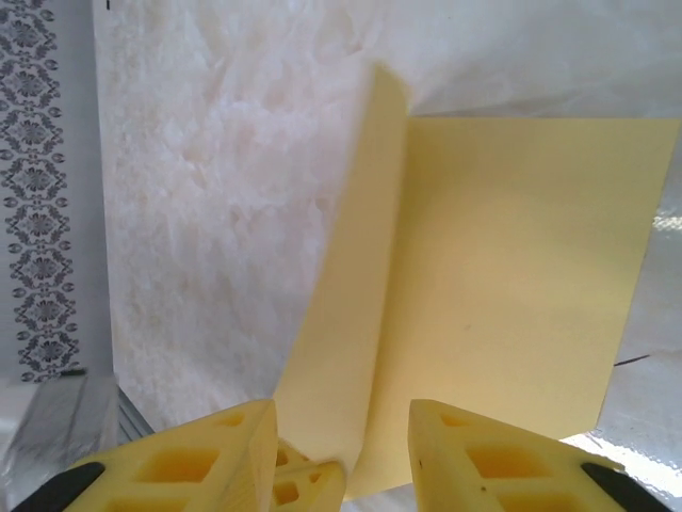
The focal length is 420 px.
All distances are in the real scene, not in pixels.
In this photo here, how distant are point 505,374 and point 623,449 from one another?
0.040m

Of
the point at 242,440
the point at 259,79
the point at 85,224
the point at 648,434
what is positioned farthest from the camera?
the point at 85,224

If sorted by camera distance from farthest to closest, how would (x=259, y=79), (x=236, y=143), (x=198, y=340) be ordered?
(x=198, y=340) → (x=236, y=143) → (x=259, y=79)

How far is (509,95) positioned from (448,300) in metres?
0.078

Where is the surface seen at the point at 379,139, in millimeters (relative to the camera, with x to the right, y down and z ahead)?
(17, -54, 187)

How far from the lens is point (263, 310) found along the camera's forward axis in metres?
0.272

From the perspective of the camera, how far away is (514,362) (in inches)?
5.86

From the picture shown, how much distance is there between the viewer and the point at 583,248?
0.424 feet

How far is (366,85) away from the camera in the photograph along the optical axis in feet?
0.623

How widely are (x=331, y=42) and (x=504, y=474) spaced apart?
198 millimetres

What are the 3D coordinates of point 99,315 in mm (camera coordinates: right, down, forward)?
(-343, 77, 590)

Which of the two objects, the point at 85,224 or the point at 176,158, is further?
the point at 85,224

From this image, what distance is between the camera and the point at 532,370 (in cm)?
14.4

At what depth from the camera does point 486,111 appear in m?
0.149

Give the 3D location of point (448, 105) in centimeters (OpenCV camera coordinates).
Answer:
(4.1, -6.0, 16.0)

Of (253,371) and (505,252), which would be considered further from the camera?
(253,371)

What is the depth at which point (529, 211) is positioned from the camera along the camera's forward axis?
141 mm

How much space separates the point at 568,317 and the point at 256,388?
0.701ft

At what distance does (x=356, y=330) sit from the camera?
0.683 ft

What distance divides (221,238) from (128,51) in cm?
26.4

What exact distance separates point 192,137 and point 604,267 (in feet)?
0.980

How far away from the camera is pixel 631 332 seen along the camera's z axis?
4.79 inches

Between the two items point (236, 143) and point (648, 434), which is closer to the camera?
point (648, 434)
